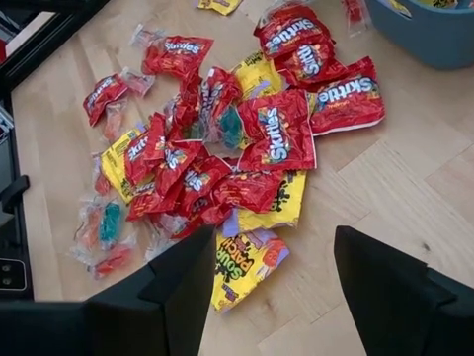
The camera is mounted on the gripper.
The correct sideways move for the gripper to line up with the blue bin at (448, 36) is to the right.
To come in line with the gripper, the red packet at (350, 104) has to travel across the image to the left.
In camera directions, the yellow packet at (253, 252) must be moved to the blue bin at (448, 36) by 14.4 centimeters right, 16.8 centimeters up and 4.0 centimeters back.
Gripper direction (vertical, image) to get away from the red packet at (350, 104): down.
